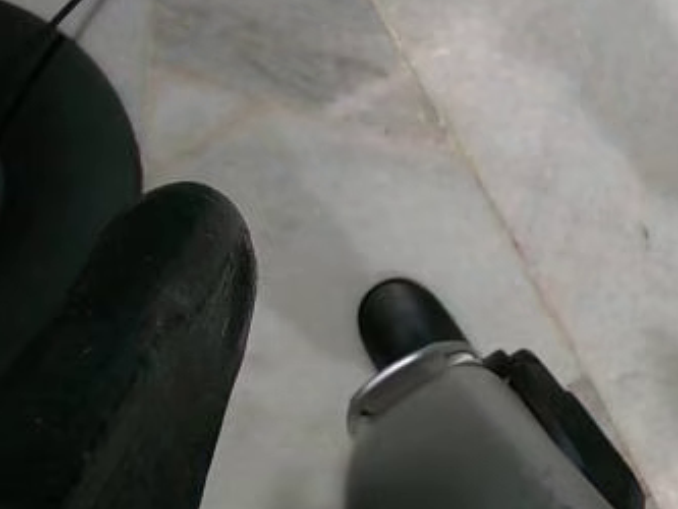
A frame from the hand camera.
Q: In this picture, how far from the camera is the spot at (428,284), in inches? No need to be exact. Leave out the unit.
A: 25
Q: Checking: how far is the spot at (432,308) from my camera right now, in inches? No need to be exact. Leave out the unit.
A: 24
Q: So how far away from us is the spot at (302,145) in this picture, in inches? No need to be exact. Leave out the unit.
A: 25
Q: Check if the spot at (237,286) is closer to camera than the spot at (575,212).
A: Yep.
Q: What is the distance between the camera and the spot at (88,153), in inches? No need to be exact. Leave out the unit.
A: 24
